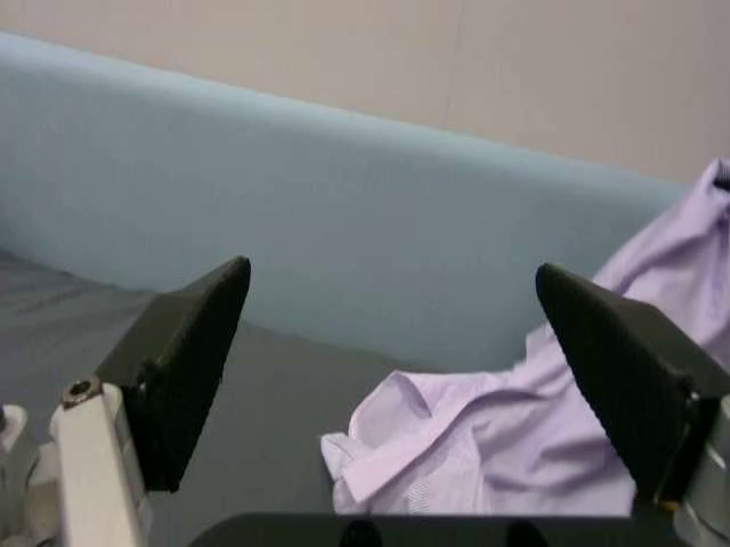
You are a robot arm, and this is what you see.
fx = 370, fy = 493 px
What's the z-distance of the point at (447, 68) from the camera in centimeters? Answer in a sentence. The depth is 68.5 cm.
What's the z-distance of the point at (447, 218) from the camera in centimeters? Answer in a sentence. The depth is 70.6 cm.
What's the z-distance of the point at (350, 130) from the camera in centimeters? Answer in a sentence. The depth is 68.2 cm.
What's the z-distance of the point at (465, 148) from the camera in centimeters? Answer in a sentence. The depth is 67.4 cm.
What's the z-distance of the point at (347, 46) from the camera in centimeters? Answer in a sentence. The depth is 70.1 cm.
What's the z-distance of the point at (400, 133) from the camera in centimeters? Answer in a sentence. The depth is 68.0 cm.
